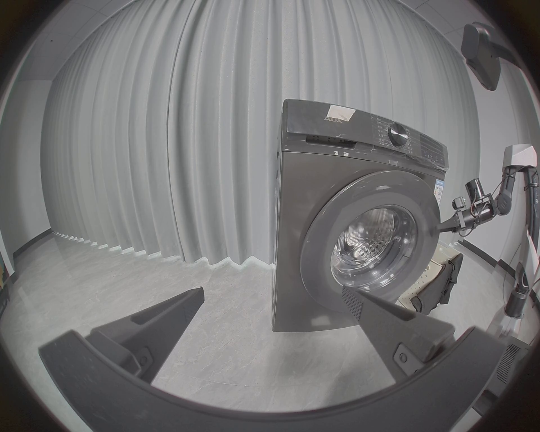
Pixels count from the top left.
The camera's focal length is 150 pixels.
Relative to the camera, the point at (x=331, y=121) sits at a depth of 27.5cm.
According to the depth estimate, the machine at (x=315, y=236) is 34.2cm from the camera.
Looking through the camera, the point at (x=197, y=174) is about 80.1cm away.
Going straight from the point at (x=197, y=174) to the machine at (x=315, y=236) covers 76.7cm.
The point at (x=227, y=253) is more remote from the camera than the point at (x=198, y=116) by 36.9cm.
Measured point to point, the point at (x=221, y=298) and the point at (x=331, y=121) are 91.0cm apart.
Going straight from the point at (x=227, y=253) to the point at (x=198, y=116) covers 93.7cm.
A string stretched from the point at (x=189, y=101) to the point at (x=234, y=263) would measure 112.4cm.
